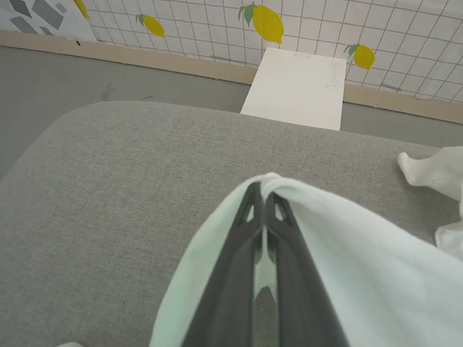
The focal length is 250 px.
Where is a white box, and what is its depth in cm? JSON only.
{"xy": [297, 89], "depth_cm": 58.7}
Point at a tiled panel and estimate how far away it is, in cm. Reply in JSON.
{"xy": [412, 45], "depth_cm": 57.2}
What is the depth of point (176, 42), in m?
0.733
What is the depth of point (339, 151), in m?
0.226
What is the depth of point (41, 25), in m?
0.792
